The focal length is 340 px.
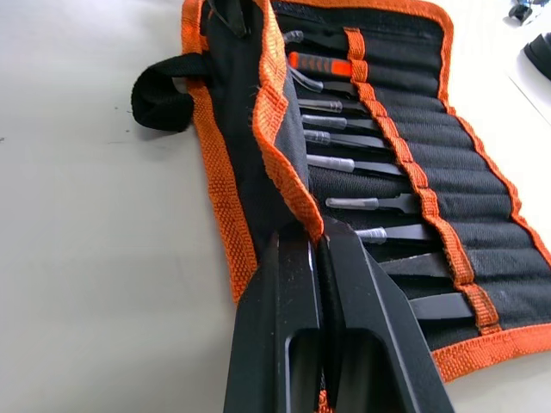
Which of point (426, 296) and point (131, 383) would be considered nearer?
point (131, 383)

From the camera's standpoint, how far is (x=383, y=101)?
0.628ft

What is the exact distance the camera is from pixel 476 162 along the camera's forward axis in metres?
0.181

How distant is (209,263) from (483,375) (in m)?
0.103

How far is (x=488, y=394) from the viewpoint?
11.3 cm

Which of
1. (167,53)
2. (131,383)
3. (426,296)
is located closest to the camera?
(131,383)

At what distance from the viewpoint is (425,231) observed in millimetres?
144

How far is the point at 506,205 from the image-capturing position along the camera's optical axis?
16.7cm

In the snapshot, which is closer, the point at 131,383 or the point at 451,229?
the point at 131,383

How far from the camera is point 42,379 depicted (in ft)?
0.273

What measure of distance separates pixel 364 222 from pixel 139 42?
138 mm

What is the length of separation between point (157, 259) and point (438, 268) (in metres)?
0.107

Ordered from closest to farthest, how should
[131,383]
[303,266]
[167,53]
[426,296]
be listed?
[303,266], [131,383], [426,296], [167,53]

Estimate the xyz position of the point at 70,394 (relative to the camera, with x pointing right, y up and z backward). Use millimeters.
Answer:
(-52, -48, -83)

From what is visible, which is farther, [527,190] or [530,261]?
[527,190]

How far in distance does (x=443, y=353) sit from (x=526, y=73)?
305mm

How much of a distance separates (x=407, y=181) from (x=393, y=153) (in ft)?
0.062

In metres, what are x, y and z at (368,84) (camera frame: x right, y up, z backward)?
(0.052, 0.069, -0.193)

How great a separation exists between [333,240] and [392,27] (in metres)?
0.183

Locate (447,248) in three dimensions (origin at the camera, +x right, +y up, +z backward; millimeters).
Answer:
(70, -18, -137)

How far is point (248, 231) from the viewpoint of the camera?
0.385 feet

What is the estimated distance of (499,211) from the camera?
16.4 centimetres

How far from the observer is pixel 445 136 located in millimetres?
190
